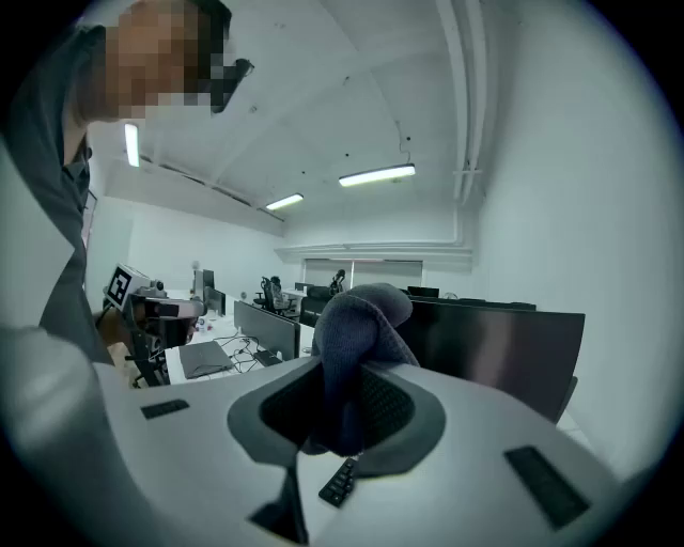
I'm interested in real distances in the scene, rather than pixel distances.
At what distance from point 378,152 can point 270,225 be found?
3782mm

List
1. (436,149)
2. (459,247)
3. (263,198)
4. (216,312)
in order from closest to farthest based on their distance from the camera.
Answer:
(216,312), (436,149), (459,247), (263,198)

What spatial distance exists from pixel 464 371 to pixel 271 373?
0.469m

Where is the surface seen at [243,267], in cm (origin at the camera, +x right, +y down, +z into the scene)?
(-269.6, -13.6, 401.9)

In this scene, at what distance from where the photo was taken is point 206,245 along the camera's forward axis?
3154mm

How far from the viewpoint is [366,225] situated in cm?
358.9

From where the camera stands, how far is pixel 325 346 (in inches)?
3.68

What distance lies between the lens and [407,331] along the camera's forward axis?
1.338 ft

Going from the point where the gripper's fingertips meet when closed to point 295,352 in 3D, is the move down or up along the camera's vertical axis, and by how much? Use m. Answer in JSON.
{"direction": "down", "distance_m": 0.380}

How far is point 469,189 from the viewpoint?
6.723 feet

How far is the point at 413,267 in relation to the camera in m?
3.444

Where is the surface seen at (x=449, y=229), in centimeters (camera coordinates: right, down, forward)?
(203.6, -82.4, 268.6)

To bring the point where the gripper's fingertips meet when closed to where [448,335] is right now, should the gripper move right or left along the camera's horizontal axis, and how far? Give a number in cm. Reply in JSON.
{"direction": "right", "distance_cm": 27.9}

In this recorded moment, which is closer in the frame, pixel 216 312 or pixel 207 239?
pixel 216 312

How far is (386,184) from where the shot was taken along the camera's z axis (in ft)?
9.868

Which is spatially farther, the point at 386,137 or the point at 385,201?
the point at 385,201

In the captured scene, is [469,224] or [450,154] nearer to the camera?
[450,154]

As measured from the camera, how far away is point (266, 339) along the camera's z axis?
3.118 feet

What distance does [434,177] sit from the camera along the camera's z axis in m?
2.534

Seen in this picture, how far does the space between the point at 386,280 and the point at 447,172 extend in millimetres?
2583

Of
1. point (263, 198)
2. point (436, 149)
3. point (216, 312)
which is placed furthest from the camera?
point (263, 198)

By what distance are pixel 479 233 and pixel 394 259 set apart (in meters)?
1.776

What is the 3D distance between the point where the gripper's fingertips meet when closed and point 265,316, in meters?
1.003

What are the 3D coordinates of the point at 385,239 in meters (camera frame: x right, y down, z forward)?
(0.929, -0.703, 3.363)

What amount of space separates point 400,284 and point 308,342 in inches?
114.28

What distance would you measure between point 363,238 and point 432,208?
1.585m

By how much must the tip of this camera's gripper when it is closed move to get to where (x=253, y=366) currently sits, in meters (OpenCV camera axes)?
(-0.491, 0.481, 0.667)
